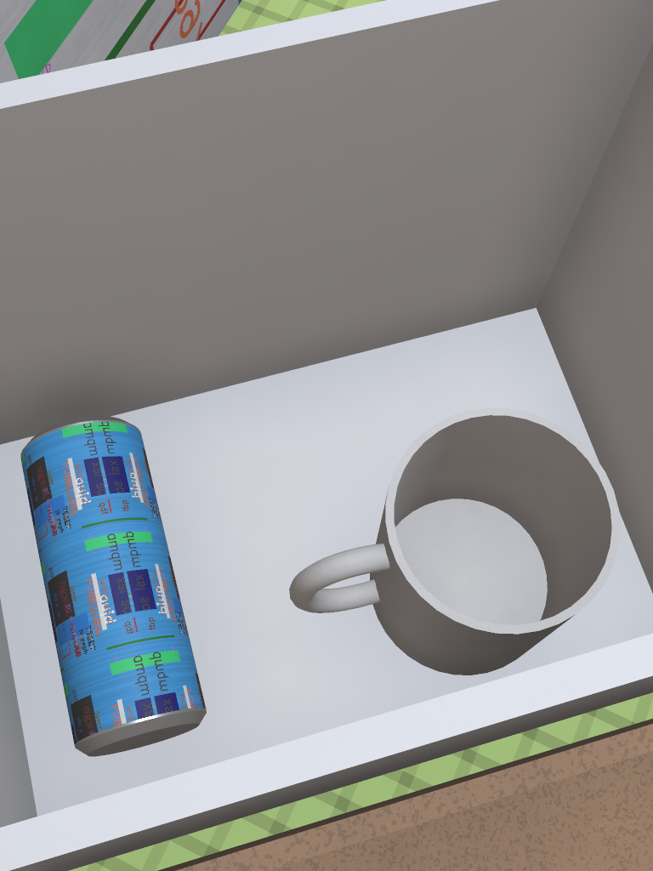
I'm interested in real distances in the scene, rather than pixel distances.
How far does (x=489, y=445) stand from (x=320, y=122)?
0.14 m

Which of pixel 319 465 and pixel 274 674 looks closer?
pixel 274 674

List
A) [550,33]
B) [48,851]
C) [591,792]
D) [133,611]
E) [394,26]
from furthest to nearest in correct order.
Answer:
[591,792] → [133,611] → [550,33] → [394,26] → [48,851]

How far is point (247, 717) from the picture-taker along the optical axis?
0.42m

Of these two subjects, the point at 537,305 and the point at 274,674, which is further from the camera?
the point at 537,305

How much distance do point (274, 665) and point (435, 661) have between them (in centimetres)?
7.2

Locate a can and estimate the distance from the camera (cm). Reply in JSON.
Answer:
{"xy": [110, 587], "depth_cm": 38.9}

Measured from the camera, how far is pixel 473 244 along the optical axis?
41.7 centimetres

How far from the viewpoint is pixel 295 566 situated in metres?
0.45

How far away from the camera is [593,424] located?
461 millimetres

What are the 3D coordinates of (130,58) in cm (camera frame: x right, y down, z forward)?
(-5.5, -10.6, 27.8)

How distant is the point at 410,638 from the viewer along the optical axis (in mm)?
401

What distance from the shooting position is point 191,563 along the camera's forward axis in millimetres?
447

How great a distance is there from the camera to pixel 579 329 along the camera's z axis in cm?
44.9

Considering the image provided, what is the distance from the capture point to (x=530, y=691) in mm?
217

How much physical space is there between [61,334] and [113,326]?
0.02 metres

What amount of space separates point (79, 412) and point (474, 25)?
0.838 feet

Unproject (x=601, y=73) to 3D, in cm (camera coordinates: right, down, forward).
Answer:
(9.3, -12.2, 33.3)
